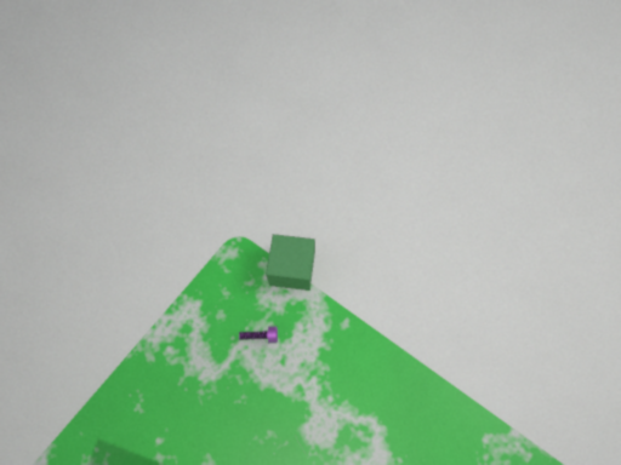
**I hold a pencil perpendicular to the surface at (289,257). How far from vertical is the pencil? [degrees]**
0°

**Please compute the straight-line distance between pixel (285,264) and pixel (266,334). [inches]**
1.9 inches

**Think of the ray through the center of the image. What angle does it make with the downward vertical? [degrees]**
22°

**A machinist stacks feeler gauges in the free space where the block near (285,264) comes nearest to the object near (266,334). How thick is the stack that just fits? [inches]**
1.1 inches

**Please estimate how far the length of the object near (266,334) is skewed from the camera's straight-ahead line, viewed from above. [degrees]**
90°

